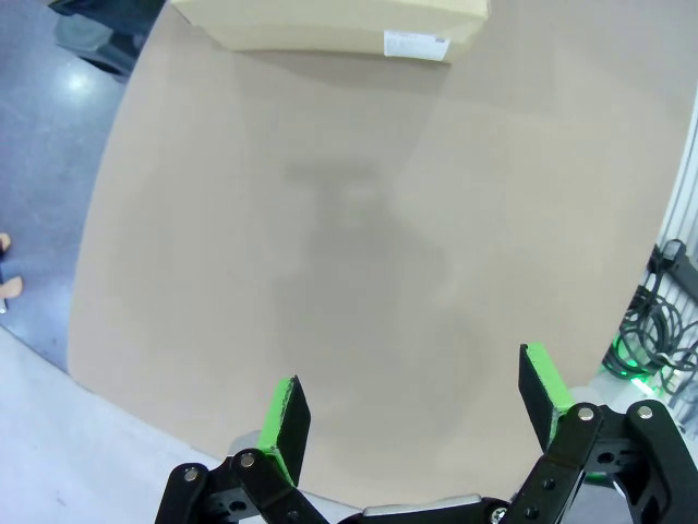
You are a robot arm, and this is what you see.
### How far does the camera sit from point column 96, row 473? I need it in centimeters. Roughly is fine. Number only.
152

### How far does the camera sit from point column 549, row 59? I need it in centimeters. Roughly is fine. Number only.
32

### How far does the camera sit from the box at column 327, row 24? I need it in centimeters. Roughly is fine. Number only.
26

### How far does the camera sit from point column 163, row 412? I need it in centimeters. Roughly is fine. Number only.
42

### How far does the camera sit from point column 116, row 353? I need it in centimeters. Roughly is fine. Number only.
40

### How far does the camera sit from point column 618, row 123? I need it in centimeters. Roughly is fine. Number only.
34

